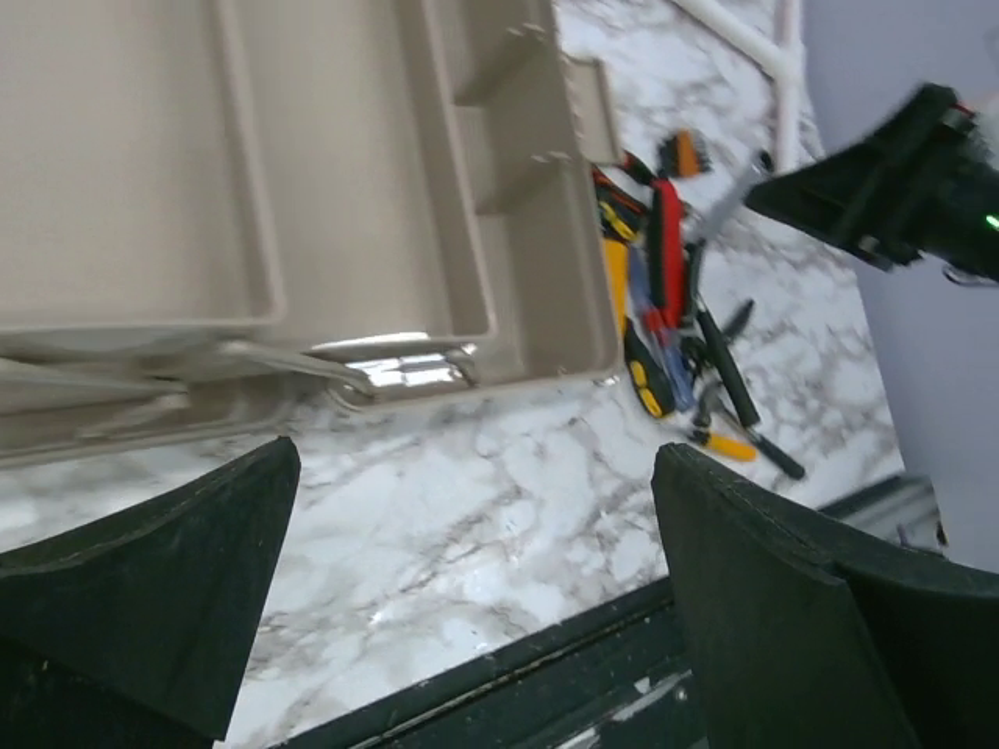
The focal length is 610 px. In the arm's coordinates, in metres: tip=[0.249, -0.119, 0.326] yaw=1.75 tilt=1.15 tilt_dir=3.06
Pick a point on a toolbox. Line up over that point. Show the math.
Toolbox: pixel (328, 191)
Where the gripper would land: (271, 491)
Gap right in the picture ~ -0.003 m
Gap up in the picture ~ 0.153 m
Picture right, in the arm's axes = (cos(yaw), sin(yaw)) = (cos(1.75), sin(1.75)) = (-0.178, 0.984)
Picture up, in the arm's axes = (-sin(yaw), cos(yaw)) = (-0.984, -0.178)
Move = gap right * picture right + gap up * picture up = -0.003 * (-0.178, 0.984) + 0.153 * (-0.984, -0.178) = (-0.150, -0.030) m
Target = tip + move = (0.249, -0.119) + (-0.150, -0.030) = (0.099, -0.149) m
Distance to move = sqrt((-0.150)**2 + (-0.030)**2) = 0.153 m
Lined up to begin with (within 0.02 m)? 0.153 >= 0.02, so no
